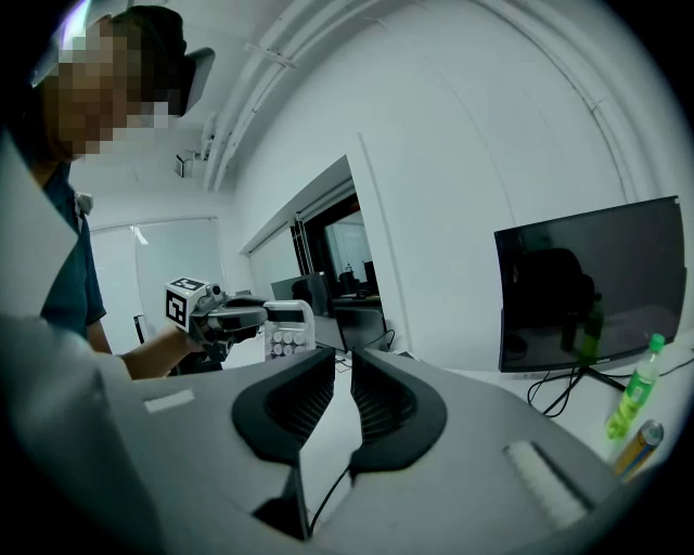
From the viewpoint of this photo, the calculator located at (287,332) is 24.7 cm away.
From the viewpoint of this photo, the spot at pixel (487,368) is 47.6 cm away.
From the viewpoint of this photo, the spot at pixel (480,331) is 49.6 cm away.
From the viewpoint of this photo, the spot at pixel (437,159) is 51.0 cm away.
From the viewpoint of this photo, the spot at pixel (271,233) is 176.2 cm away.
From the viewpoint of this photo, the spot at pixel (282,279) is 171.5 cm away.
